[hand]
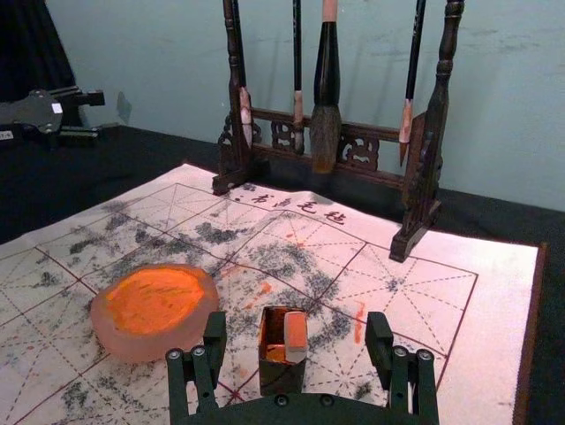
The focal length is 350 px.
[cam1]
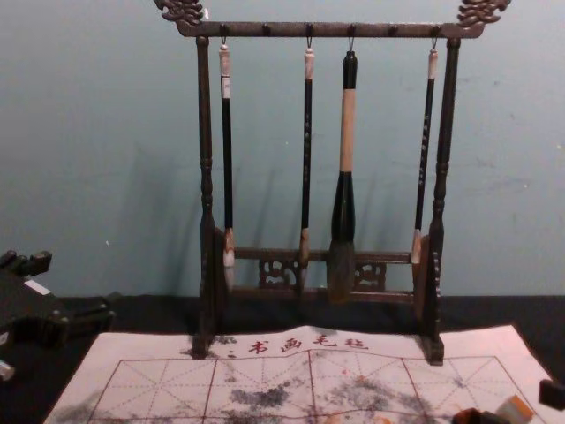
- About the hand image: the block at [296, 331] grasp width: 0.012 m.
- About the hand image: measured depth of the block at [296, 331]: 0.180 m.
